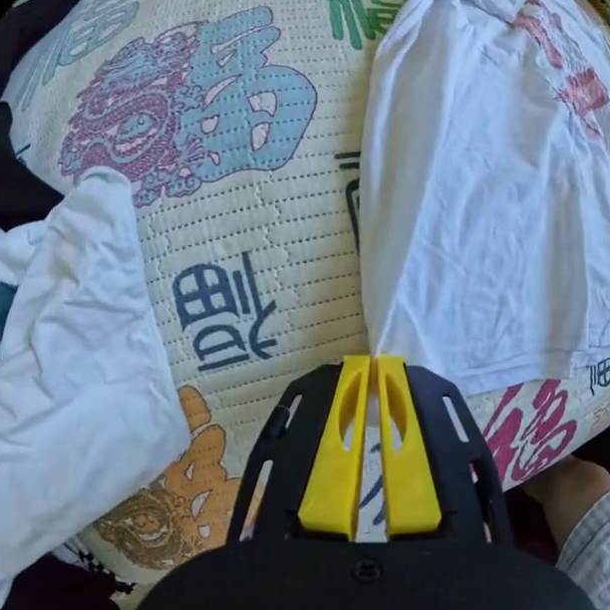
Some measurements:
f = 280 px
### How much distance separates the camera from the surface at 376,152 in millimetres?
153

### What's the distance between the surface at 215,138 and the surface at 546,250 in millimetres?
253

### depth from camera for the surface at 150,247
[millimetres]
154

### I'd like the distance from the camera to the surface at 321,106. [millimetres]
154

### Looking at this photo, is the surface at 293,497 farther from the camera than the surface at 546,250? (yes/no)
No.

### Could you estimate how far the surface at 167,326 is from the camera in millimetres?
159

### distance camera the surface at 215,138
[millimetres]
151

